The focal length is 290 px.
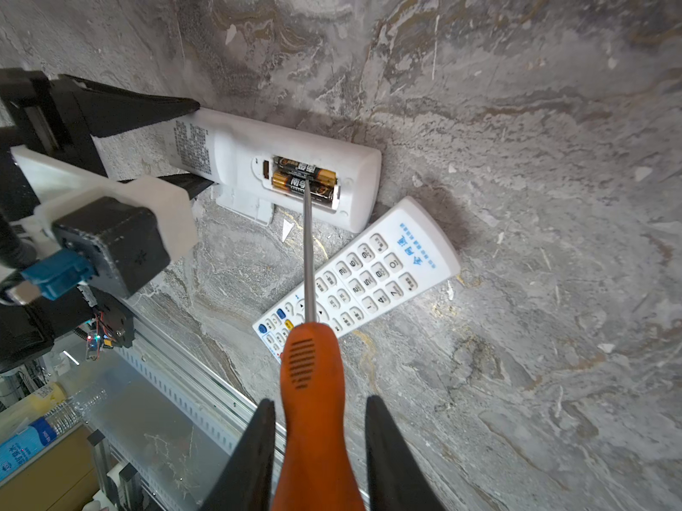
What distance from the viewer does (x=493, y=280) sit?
17.8 centimetres

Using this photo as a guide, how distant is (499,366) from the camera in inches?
7.71

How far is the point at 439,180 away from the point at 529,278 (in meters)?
0.072

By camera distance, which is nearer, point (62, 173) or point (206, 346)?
point (62, 173)

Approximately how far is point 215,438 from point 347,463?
0.419 metres

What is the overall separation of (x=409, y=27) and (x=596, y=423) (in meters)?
0.236

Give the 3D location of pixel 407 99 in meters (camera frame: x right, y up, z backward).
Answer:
(0.036, 0.082, -0.161)

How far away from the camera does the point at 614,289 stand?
15.7 cm

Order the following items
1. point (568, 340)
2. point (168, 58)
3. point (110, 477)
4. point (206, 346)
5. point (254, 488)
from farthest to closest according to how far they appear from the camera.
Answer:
1. point (110, 477)
2. point (206, 346)
3. point (168, 58)
4. point (568, 340)
5. point (254, 488)

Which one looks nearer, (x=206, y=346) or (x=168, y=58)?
(x=168, y=58)

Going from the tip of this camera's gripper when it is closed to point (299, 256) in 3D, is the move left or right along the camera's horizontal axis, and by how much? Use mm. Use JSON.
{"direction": "left", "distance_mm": 25}

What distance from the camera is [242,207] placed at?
23.3 centimetres

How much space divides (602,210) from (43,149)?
0.915 ft

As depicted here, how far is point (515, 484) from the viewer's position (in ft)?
0.729

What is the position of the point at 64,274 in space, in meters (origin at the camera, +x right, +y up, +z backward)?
(-0.104, -0.007, -0.099)

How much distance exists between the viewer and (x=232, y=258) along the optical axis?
26.2 centimetres

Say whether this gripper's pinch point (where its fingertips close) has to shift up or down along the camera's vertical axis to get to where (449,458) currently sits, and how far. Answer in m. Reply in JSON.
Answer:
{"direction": "down", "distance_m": 0.103}

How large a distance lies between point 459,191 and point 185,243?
15.1cm

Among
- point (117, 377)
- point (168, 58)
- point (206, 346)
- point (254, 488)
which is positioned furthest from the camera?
point (117, 377)

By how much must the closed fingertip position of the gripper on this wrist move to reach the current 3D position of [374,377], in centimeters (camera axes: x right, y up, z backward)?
(3.6, -4.5, -14.7)

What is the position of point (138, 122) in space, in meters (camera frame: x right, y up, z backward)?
(-0.124, 0.076, -0.163)

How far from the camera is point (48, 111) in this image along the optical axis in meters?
0.131

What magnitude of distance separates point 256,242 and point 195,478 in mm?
482

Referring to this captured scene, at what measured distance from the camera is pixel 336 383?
8.7 centimetres

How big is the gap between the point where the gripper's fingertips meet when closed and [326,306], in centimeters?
11.8

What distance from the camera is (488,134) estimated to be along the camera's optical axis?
0.153 metres

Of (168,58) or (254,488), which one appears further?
(168,58)
